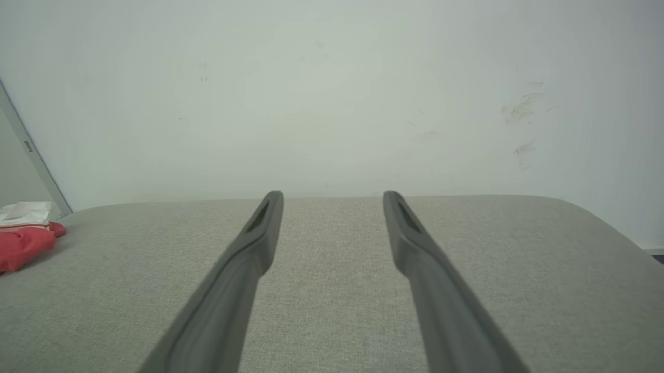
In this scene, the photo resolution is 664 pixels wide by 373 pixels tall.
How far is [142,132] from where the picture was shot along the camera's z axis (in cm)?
71.9

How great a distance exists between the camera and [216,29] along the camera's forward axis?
1.888ft

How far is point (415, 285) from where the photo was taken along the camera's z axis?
0.243ft

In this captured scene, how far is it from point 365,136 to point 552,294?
18.39 inches

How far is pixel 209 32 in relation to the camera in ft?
1.91

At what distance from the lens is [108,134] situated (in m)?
0.74

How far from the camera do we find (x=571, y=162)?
58.1cm

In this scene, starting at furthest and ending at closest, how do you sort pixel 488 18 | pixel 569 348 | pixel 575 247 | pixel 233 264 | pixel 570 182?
1. pixel 570 182
2. pixel 488 18
3. pixel 575 247
4. pixel 569 348
5. pixel 233 264

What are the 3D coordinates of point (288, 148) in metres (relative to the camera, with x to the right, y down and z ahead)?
(-0.111, -0.093, 0.672)

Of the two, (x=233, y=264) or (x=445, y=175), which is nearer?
(x=233, y=264)

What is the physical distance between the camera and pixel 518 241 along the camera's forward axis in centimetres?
32.3

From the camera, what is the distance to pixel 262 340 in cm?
23.4

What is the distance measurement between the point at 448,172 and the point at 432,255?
626 millimetres

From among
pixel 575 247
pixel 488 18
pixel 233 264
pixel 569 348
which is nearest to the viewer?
pixel 233 264

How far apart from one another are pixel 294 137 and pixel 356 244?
39.4 cm

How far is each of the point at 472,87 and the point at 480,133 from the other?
10.8cm

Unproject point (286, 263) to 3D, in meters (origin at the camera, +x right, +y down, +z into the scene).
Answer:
(-0.056, 0.102, 0.323)

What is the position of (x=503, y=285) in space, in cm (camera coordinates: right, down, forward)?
(18.5, 10.8, 26.2)

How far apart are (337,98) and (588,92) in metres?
0.55

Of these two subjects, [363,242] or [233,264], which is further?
[363,242]

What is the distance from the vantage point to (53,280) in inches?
13.44

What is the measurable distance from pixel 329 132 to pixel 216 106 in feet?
0.99

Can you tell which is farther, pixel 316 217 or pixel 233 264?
pixel 316 217
